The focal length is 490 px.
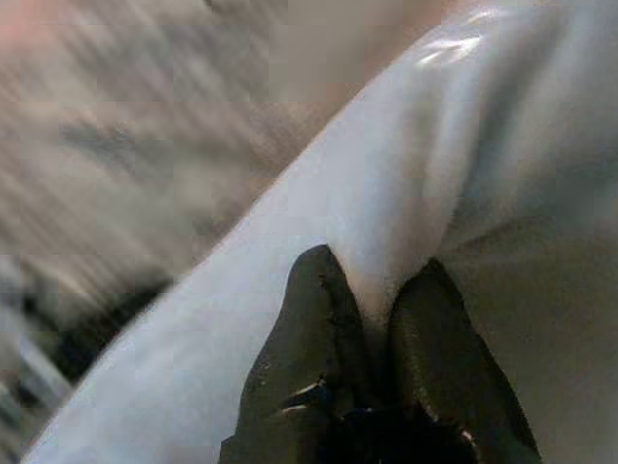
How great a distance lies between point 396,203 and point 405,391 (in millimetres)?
29

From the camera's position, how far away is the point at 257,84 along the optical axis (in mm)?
676

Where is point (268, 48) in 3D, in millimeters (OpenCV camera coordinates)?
(-56, -253, 668)

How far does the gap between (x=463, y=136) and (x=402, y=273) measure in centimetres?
2.8

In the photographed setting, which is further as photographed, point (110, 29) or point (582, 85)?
point (110, 29)

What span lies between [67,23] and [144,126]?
0.525 feet

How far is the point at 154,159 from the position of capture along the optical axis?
0.675m

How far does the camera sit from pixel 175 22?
646mm

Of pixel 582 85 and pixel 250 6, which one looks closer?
pixel 582 85

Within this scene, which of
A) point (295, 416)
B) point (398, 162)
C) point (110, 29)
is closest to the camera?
point (295, 416)

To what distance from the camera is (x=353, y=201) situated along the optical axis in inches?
3.24

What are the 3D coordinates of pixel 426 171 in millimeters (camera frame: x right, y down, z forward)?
(19, -10, 80)

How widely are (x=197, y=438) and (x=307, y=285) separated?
0.039 metres

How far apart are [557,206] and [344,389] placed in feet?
0.181

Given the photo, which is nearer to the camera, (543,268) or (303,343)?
(303,343)

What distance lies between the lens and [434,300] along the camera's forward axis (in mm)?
75

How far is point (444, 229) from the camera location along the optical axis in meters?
0.079

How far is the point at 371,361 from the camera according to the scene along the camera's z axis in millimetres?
70

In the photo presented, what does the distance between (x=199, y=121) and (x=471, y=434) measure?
66.1cm

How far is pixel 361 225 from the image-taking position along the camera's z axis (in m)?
0.077

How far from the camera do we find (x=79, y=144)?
669 millimetres

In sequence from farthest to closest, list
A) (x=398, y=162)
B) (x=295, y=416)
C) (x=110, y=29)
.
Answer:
(x=110, y=29), (x=398, y=162), (x=295, y=416)

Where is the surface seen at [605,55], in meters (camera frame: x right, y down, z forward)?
(0.053, -0.031, 0.084)
